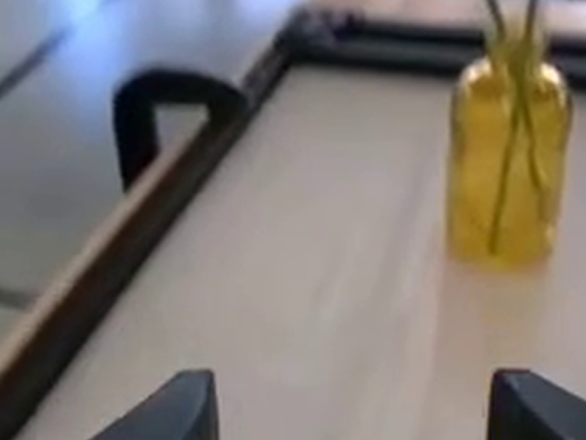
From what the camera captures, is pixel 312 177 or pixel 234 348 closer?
pixel 234 348

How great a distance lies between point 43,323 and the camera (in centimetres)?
47.3

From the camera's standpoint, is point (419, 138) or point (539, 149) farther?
point (419, 138)

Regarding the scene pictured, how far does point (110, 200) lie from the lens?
224.9 cm

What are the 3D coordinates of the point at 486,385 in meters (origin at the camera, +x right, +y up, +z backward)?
(0.094, -0.081, -0.444)

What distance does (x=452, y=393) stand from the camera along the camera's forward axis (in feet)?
1.442

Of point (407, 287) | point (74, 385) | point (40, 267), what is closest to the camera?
point (74, 385)

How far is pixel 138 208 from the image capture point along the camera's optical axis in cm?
56.4

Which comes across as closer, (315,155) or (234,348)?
(234,348)

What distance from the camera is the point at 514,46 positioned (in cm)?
46.5

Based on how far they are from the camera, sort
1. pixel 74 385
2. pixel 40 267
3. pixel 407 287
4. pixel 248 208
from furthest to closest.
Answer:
pixel 40 267 → pixel 248 208 → pixel 407 287 → pixel 74 385

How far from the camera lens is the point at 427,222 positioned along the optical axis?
559 millimetres

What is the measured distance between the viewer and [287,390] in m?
0.446

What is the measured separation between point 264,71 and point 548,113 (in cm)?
30.4

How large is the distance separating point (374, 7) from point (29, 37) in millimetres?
2588

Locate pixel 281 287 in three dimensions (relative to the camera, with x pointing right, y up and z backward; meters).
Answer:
(-0.007, -0.038, -0.515)

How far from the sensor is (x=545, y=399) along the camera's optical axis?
9.5 cm

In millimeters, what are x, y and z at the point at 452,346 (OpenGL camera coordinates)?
(82, -65, -468)

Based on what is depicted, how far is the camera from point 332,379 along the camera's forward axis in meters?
0.450

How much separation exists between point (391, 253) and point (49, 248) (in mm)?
1680

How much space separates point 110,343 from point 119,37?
277.8 cm

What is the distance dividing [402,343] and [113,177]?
76.67 inches

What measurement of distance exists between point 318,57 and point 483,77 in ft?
0.945
